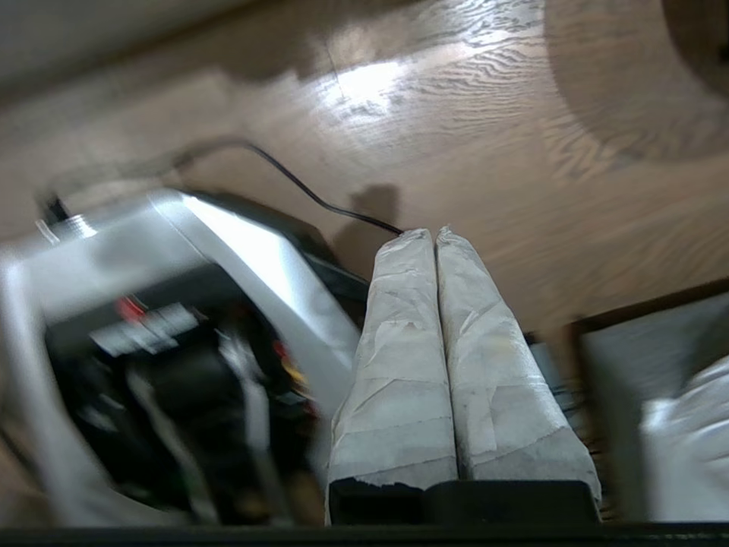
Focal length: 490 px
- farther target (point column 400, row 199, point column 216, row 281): point column 400, row 199
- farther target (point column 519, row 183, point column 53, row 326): point column 519, row 183
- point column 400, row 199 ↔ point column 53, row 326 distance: 22 in
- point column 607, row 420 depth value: 31 in
